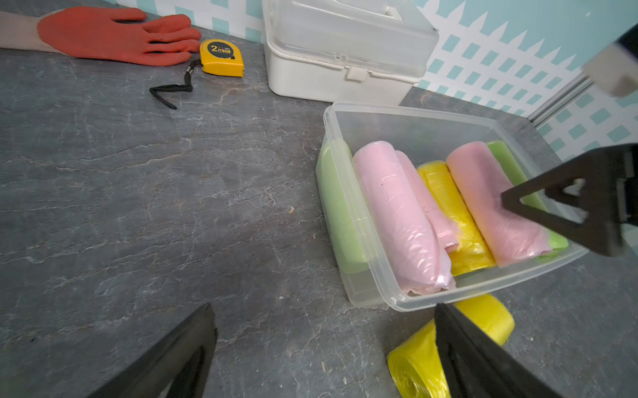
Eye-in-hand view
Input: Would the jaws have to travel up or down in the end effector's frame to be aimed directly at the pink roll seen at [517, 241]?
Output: You'd move down.
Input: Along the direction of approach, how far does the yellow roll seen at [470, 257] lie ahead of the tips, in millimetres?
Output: Still 128 mm.
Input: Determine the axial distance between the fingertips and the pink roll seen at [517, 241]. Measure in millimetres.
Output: 117 mm more.
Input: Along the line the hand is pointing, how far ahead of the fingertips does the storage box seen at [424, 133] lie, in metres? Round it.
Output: 0.26 m from the fingertips.
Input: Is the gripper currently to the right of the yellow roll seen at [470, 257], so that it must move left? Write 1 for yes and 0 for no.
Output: 0
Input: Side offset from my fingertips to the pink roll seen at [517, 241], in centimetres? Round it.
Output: 20 cm to the right.
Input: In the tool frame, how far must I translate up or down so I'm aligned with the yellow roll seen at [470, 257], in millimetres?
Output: Shift 84 mm down.
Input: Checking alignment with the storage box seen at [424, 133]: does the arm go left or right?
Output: Right.
